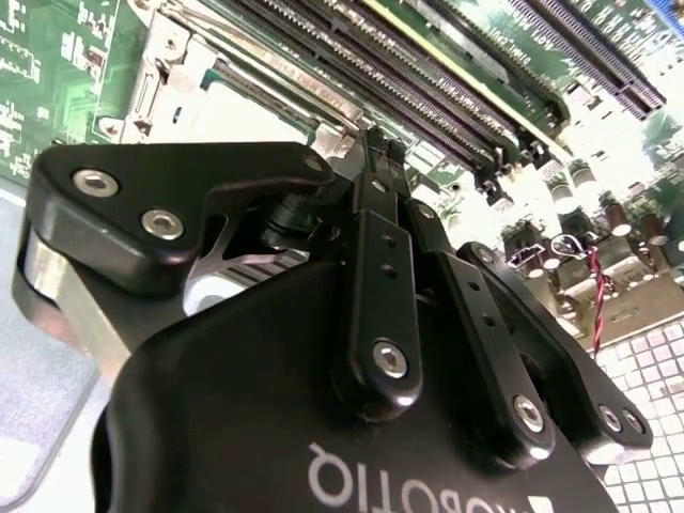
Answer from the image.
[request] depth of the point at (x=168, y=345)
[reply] 6.2 centimeters
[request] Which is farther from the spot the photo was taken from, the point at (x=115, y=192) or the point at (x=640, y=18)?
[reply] The point at (x=640, y=18)
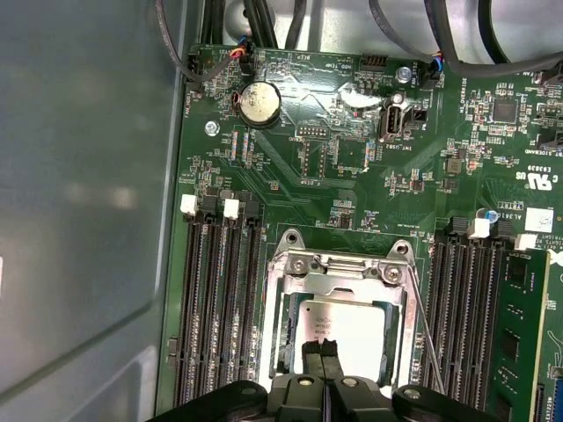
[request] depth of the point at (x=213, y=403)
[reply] 9.2 centimeters
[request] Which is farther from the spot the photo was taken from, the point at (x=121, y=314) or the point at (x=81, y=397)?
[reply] The point at (x=121, y=314)
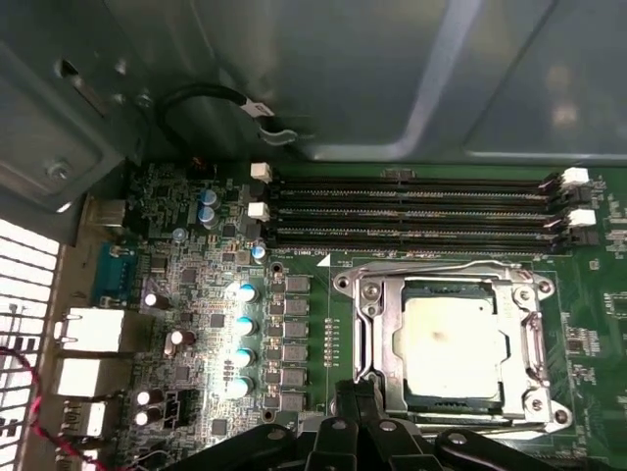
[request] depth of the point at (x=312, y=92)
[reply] 15.6 centimeters
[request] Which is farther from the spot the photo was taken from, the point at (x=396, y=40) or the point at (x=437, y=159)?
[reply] The point at (x=437, y=159)
